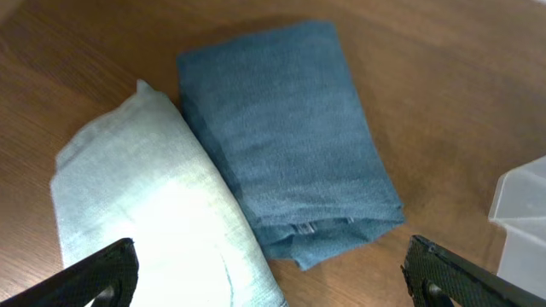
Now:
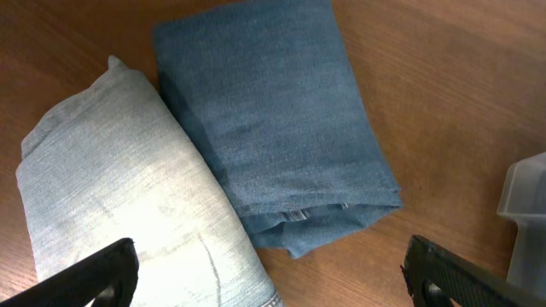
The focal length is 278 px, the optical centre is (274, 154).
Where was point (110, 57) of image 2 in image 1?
[138, 80]
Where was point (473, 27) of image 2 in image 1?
[471, 55]
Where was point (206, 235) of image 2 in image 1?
[222, 244]
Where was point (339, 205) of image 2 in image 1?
[346, 220]
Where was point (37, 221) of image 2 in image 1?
[68, 228]
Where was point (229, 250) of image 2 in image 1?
[243, 258]
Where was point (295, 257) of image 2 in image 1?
[303, 268]
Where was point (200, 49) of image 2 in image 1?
[218, 74]
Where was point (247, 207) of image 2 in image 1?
[259, 219]
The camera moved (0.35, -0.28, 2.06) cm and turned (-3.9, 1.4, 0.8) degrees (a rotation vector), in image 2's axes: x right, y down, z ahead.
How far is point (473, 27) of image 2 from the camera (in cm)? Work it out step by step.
Same point in image 1: (471, 55)
Lens distortion: small
Without the rotation = (471, 55) rotated by (3.9, -1.4, -0.8) degrees = (465, 32)
Shift in x = 465 - 473 = -8 px, too small to triangulate
Depth by eye ~ 34.3 cm
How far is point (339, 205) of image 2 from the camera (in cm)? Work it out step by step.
Same point in image 1: (346, 220)
Lens distortion: small
Without the rotation = (346, 220) rotated by (3.9, -1.4, -0.8) degrees = (339, 199)
Shift in y = 199 - 205 = -6 px, too small to triangulate
Depth by eye ~ 25.5 cm
